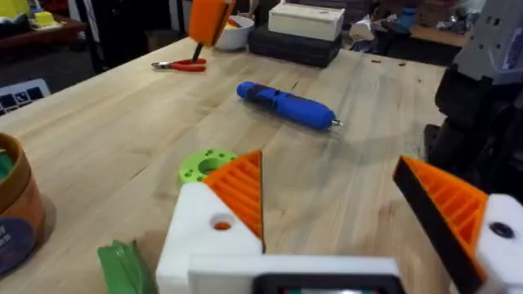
How far does the camera sit from the blue screwdriver (centimeters)? -> Approx. 54.1 cm
Looking at this picture, how long is the blue screwdriver (centimeters)? -> Approx. 21.5 cm
How wide do my fingers need to spread to hold the blue screwdriver (centimeters)? -> Approx. 4.5 cm
